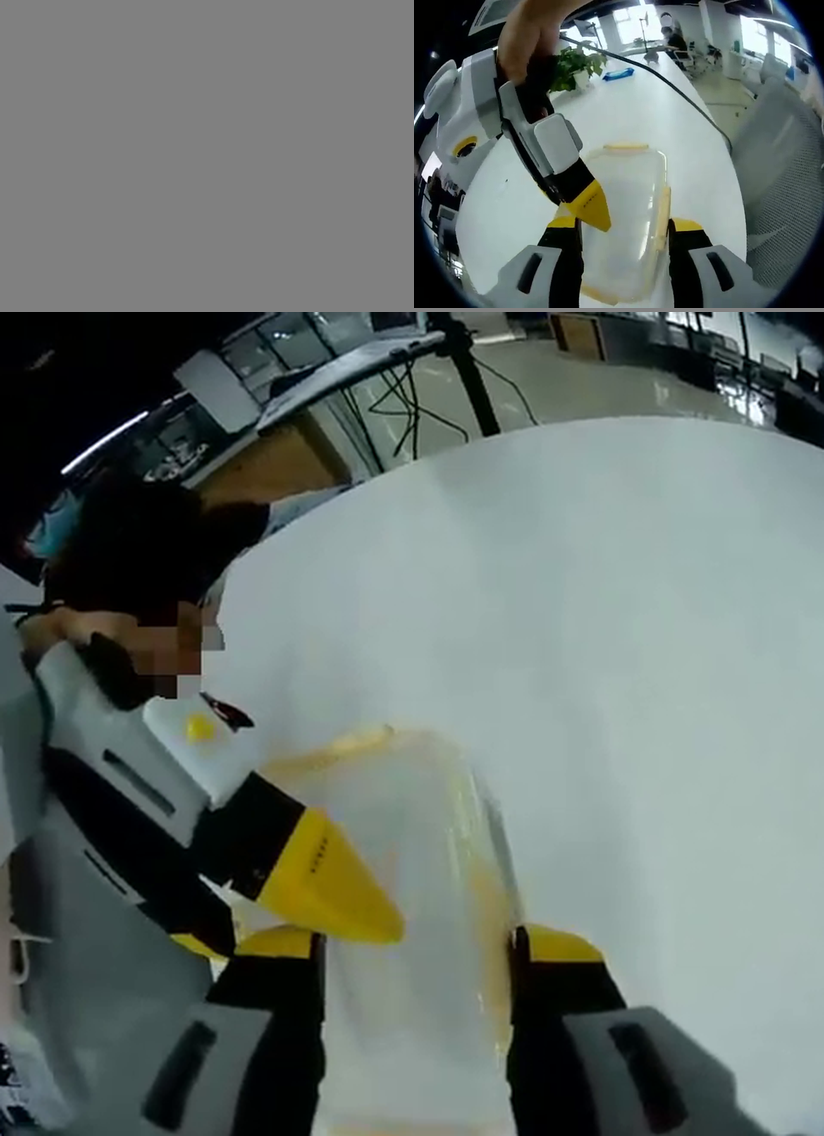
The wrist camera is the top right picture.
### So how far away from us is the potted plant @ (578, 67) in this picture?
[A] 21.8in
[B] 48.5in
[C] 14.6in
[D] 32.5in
A

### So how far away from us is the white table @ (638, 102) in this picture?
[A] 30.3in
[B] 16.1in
B

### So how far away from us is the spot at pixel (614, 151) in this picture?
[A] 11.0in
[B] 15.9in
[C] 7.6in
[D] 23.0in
A

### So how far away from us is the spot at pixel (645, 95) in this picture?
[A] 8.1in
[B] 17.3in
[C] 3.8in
B

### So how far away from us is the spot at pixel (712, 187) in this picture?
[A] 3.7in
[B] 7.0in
B

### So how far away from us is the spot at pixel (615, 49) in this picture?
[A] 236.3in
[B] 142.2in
B

